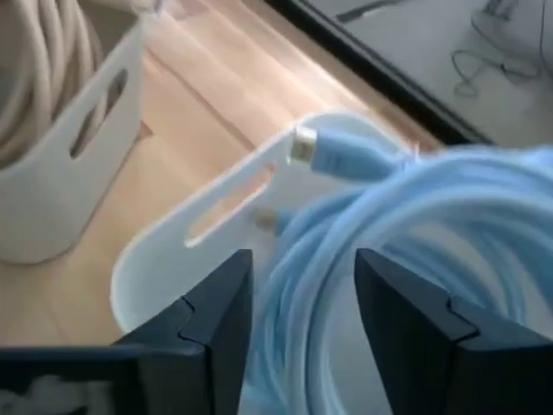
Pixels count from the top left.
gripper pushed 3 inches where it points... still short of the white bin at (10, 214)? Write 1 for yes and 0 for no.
0
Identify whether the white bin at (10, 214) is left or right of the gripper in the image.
left
